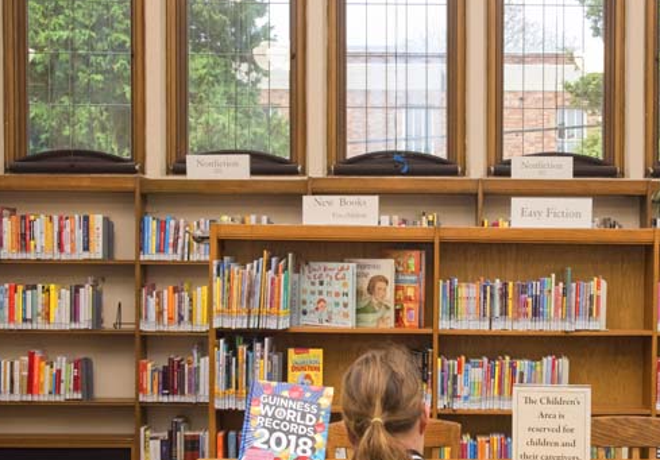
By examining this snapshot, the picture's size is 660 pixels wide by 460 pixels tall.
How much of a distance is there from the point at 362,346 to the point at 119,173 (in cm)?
285

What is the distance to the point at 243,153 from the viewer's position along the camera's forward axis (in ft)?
24.1

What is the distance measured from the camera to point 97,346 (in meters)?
7.22

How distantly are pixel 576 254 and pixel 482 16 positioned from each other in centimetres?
266

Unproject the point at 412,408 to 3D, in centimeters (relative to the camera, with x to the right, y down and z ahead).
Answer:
(17, 36, 220)

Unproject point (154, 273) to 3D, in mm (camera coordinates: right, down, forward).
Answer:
(-1133, 286, 7217)

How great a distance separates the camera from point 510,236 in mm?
4823

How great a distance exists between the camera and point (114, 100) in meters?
7.47

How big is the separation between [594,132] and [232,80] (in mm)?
2468

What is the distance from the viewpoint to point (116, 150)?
7450 millimetres

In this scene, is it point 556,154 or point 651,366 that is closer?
point 651,366

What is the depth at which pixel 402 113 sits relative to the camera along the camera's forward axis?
24.2ft

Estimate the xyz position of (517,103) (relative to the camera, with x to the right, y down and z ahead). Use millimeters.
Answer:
(1274, -862, 7344)

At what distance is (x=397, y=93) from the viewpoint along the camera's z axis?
7.39 metres

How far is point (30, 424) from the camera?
23.6 feet

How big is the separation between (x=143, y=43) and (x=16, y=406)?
2504 mm

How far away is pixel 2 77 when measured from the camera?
7.41 m

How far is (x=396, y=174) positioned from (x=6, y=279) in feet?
8.60

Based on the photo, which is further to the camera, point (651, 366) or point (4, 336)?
point (4, 336)

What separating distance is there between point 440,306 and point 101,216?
283 centimetres
